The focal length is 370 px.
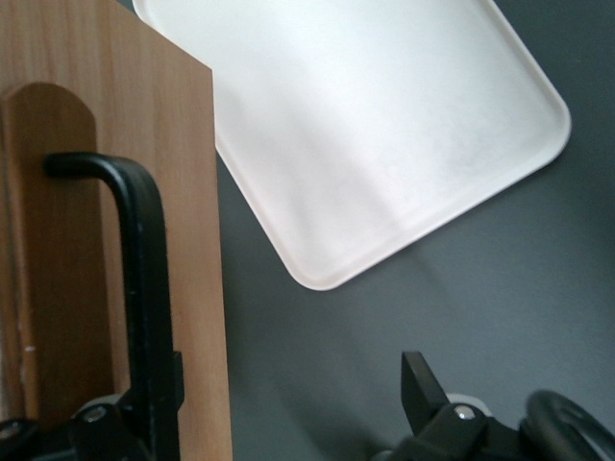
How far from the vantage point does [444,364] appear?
0.345 metres

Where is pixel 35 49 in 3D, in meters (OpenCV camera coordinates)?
(-0.092, -0.060, 0.122)

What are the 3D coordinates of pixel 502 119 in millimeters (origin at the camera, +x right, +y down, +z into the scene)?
(165, -97, 319)

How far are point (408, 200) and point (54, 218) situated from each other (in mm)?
283

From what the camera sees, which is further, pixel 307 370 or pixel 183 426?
pixel 307 370

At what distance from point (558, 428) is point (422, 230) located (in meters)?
0.263

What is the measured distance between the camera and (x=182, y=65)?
20.0cm

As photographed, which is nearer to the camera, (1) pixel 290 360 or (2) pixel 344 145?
(2) pixel 344 145

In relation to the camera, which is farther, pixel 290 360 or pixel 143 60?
pixel 290 360

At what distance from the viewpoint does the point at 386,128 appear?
13.54 inches

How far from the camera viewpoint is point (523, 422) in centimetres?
9.2

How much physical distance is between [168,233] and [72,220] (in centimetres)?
5.2

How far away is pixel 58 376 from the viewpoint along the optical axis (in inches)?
4.70

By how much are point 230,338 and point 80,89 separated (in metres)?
0.315

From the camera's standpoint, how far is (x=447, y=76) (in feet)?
1.075

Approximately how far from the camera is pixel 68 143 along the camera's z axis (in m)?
0.129

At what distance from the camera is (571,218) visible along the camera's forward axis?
1.017 feet
